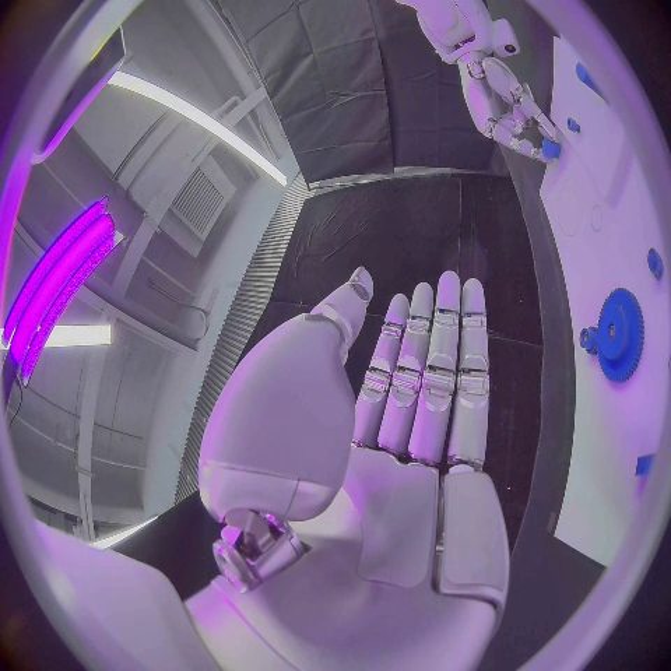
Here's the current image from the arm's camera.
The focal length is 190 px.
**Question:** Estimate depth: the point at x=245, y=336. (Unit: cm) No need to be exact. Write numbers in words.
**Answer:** One hundred nineteen centimetres

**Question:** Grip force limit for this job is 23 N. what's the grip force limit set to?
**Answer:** 23 N

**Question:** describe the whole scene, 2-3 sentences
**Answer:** A white jointed robotic hand fills the middle of a round fisheye view, and another robotic hand is at the top right by a white work surface with blue parts, including a large gear. Dark panels or sheeting cover the area behind the hand. On the left are a pale ceiling with white light strips, a vent and a bright purple light.

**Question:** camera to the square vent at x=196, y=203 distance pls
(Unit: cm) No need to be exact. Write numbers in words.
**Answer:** One hundred forty-two centimetres

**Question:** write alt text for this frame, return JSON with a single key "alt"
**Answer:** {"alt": "Fisheye wrist view of an open white robotic hand beside a pale tabletop with blue parts, with a second robotic hand at the top right"}

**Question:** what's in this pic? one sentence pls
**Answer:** A fisheye view of a white robotic hand held open, with a second robotic hand reaching toward blue parts on a white surface at the right.

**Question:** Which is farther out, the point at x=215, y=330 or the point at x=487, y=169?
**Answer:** The point at x=215, y=330

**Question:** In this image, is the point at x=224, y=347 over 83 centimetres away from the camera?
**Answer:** Yes

